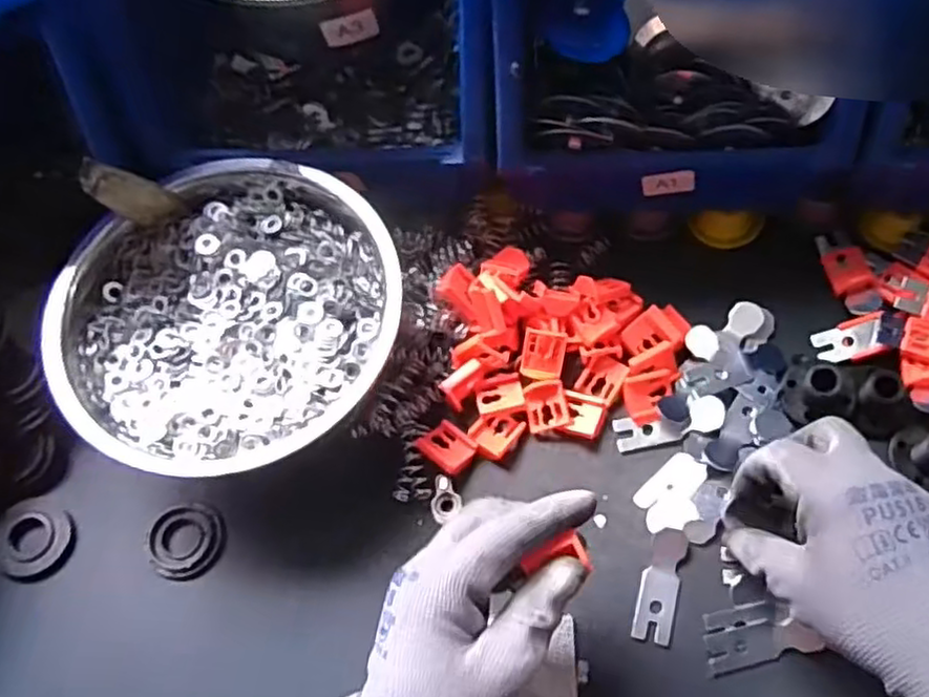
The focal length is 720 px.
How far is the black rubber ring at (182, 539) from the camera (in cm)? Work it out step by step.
Endpoints: (147, 542), (225, 542)
Physical size ≈ 4.6 cm
Apparent size = 225 - 147 = 78 px
Depth = focal length * physical size / apparent size = 720 * 4.6 / 78 = 42.5 cm
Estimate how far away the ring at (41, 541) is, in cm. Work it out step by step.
Endpoints: (0, 545), (75, 545)
Physical size ≈ 4.6 cm
Apparent size = 75 - 0 = 75 px
Depth = focal length * physical size / apparent size = 720 * 4.6 / 75 = 44.2 cm
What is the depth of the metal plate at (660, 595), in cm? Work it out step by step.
Endpoints: (672, 528), (648, 643)
Physical size ≈ 6.5 cm
Apparent size = sqrt((672 - 648)^2 + (643 - 528)^2) = 117 px
Depth = focal length * physical size / apparent size = 720 * 6.5 / 117 = 40.0 cm
